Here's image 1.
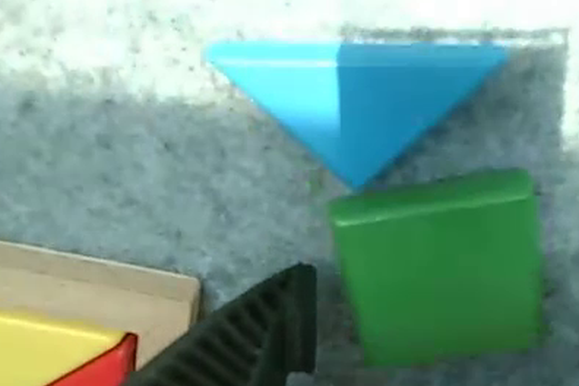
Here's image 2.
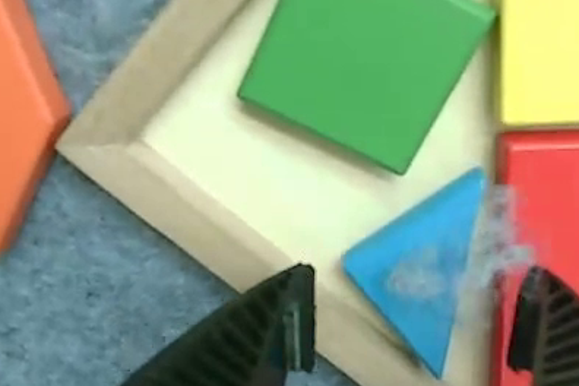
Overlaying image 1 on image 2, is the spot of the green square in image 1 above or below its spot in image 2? below
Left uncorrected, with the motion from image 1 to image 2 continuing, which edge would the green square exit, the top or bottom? top
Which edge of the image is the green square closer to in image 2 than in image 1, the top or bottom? top
